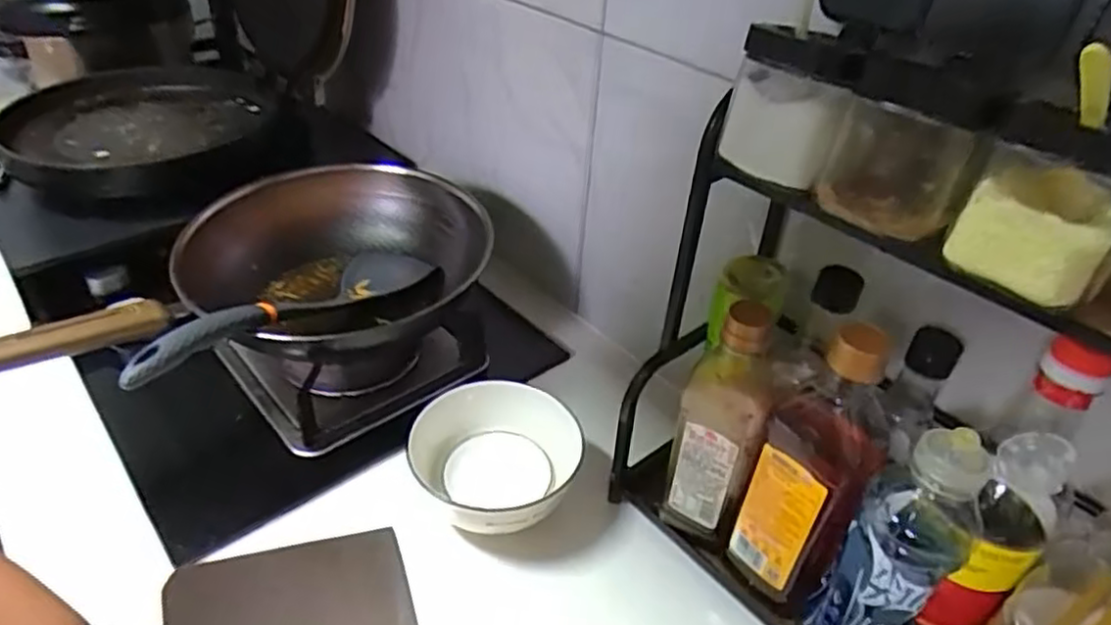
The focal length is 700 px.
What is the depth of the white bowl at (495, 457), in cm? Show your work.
Edges: (406, 455), (584, 455)
Actual size: about 16.3 cm
Size in the image = 584 - 406 = 178 px
Depth = focal length * actual size / size in the image = 700 * 16.3 / 178 = 64.1 cm
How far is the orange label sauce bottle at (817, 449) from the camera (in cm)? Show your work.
Edges: (882, 330), (750, 583)
Actual size: about 20.8 cm
Size in the image = sqrt((882 - 750)^2 + (583 - 330)^2) = 285 px
Depth = focal length * actual size / size in the image = 700 * 20.8 / 285 = 51.1 cm
